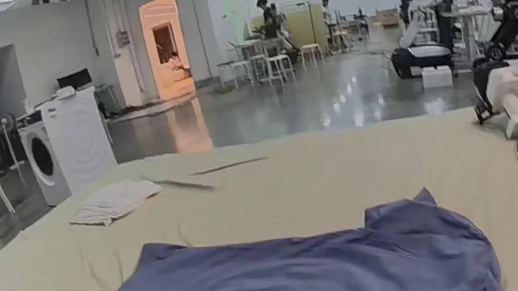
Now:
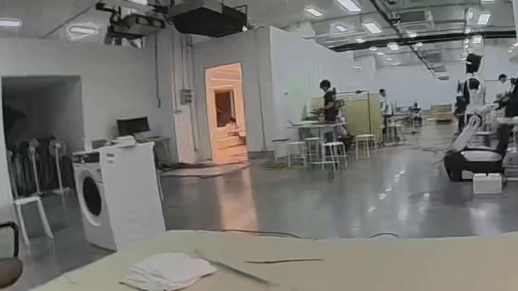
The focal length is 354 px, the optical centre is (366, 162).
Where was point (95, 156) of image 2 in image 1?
[37, 115]
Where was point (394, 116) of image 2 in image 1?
[339, 25]
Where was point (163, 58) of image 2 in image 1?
[93, 5]
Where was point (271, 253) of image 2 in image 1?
[216, 161]
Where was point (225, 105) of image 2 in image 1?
[165, 40]
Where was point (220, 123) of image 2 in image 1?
[163, 59]
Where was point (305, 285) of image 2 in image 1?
[249, 183]
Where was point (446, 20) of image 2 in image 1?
out of view
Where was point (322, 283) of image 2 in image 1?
[266, 179]
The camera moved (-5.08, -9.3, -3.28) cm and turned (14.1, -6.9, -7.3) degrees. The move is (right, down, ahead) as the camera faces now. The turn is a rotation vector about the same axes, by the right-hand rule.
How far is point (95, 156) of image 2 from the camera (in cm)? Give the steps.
Match in image 1: (37, 115)
Lens distortion: too large to triangulate
Depth ≈ 230.1 cm
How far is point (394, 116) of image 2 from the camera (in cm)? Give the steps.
Match in image 1: (339, 25)
Lens distortion: too large to triangulate
Depth ≈ 802.4 cm
